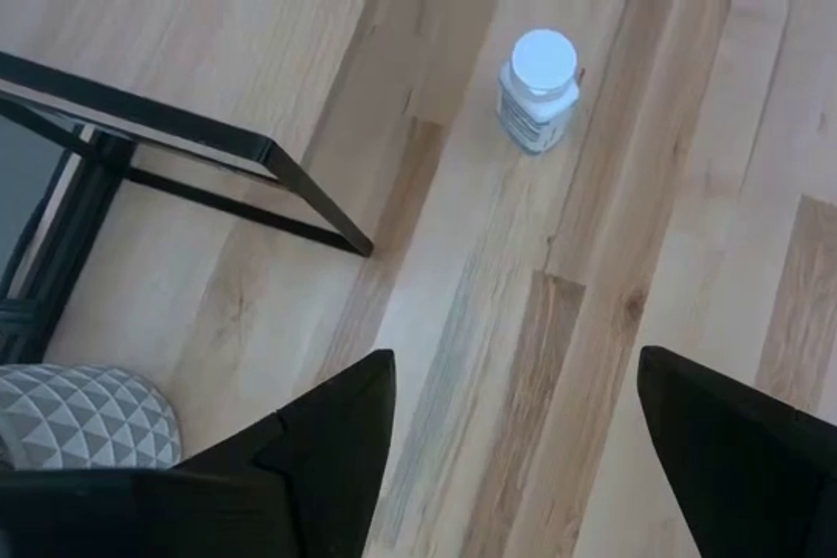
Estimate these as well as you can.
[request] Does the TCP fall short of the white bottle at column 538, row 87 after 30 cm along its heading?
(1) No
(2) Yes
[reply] 1
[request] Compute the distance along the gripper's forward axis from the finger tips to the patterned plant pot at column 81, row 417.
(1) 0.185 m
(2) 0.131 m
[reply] 2
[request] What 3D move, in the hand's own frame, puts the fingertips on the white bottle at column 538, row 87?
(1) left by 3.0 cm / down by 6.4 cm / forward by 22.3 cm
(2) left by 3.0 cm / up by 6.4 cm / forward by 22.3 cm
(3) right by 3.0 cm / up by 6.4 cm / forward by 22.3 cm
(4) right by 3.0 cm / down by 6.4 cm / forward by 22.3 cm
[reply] 3
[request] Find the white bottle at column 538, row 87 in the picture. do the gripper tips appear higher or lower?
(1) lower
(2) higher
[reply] 1
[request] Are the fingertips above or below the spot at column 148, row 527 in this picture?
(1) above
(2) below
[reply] 1
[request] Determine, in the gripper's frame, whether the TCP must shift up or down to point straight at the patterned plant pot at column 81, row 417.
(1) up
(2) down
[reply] 2
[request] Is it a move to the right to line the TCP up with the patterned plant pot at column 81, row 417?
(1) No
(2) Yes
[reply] 1
